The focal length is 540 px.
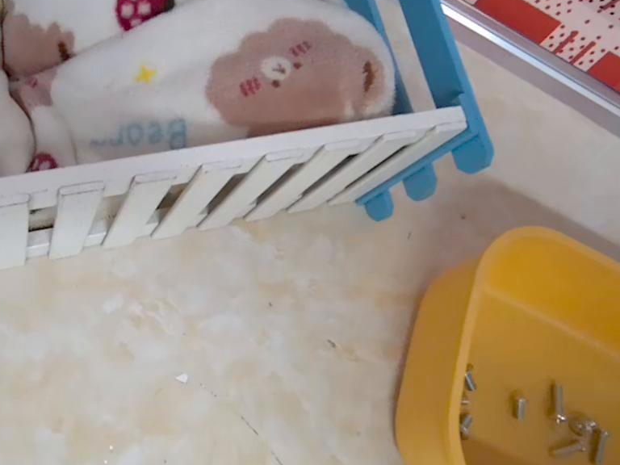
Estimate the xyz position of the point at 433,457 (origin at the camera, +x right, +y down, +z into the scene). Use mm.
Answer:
(60, 113, 321)

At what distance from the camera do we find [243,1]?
0.939 feet

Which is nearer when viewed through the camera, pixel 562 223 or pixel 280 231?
pixel 280 231

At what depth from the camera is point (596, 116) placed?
0.535m

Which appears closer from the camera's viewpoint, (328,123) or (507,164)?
(328,123)

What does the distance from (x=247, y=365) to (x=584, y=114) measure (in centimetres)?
35.3

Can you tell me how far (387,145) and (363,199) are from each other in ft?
0.311

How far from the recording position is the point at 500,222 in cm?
45.2

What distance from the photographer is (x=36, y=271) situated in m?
0.280

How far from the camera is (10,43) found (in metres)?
0.281

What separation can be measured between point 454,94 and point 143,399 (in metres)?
0.226

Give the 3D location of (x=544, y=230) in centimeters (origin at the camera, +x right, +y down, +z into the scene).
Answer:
(12.4, 0.0, 36.8)

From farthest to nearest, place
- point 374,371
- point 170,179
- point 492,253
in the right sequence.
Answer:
1. point 374,371
2. point 492,253
3. point 170,179

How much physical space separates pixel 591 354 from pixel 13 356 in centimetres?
38.8

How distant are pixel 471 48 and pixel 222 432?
0.358m

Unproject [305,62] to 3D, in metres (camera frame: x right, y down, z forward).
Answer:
(-0.005, -0.077, 0.282)

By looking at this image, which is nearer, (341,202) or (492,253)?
(492,253)

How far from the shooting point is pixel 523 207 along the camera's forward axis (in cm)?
46.5

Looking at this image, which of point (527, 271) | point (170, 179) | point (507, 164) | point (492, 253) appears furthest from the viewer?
point (507, 164)

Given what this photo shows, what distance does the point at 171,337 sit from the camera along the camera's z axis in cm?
31.0

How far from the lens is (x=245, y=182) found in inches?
10.83

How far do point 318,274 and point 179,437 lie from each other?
0.435 ft

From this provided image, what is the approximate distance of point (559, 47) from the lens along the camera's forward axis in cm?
56.4
